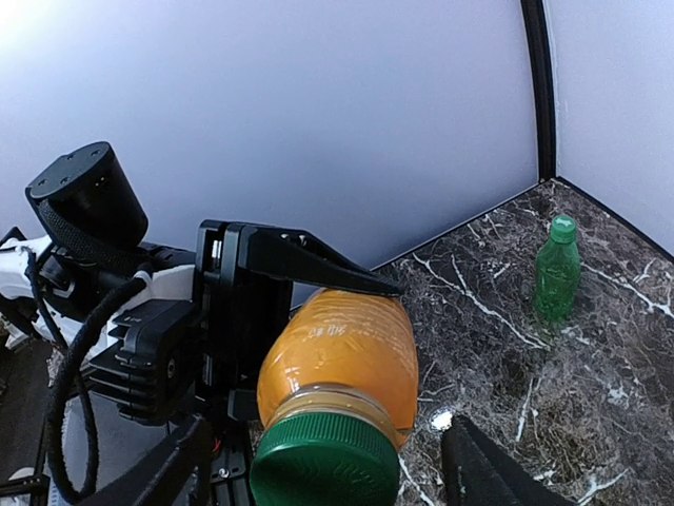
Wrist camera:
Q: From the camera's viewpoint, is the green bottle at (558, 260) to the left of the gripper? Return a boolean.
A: false
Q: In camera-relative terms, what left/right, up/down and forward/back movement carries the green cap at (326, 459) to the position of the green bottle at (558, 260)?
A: right 0.270 m, up 0.042 m, forward 0.285 m
